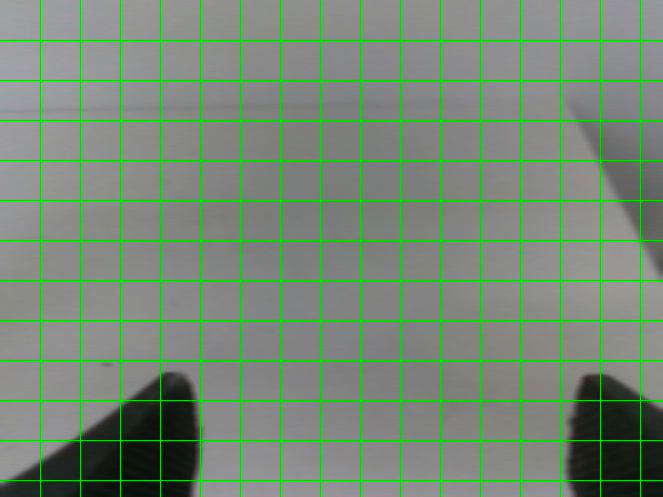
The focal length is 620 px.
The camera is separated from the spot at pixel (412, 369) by 0.38 metres.
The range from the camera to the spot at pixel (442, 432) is 0.34 metres.
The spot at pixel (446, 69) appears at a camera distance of 0.63 metres.
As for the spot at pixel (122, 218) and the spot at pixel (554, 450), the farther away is the spot at pixel (122, 218).
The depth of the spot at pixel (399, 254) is 0.46 metres.
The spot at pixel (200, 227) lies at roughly 0.50 metres from the camera.
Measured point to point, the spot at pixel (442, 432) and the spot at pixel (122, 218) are 0.31 metres apart.
